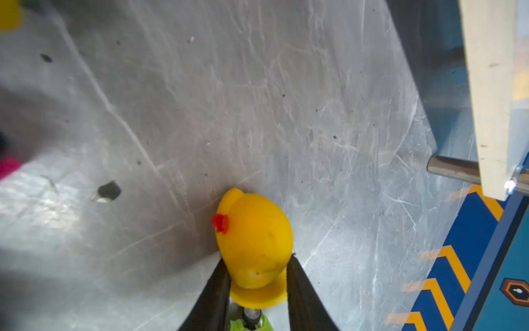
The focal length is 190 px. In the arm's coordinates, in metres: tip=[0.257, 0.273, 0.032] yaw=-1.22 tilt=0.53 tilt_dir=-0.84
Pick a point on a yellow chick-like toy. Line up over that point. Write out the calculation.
Yellow chick-like toy: at (250, 223)
Going straight down, the gripper lands at: (256, 266)
Gap right in the picture ≈ -0.004 m
Gap up in the picture ≈ 0.025 m
Picture right, in the arm's axes = (cos(yaw), sin(yaw)) = (cos(-1.22), sin(-1.22)) = (0.344, -0.939)
Picture up, in the arm's axes = (-sin(yaw), cos(yaw)) = (0.939, 0.344)
Move = gap right * picture right + gap up * picture up = -0.004 * (0.344, -0.939) + 0.025 * (0.939, 0.344) = (0.022, 0.012) m
New position = tip + move = (0.257, 0.273) + (0.022, 0.012) = (0.279, 0.285) m
Length of the move = sqrt(0.022^2 + 0.012^2) = 0.025 m
Lined up to begin with (within 0.02 m)? 0.025 >= 0.02, so no
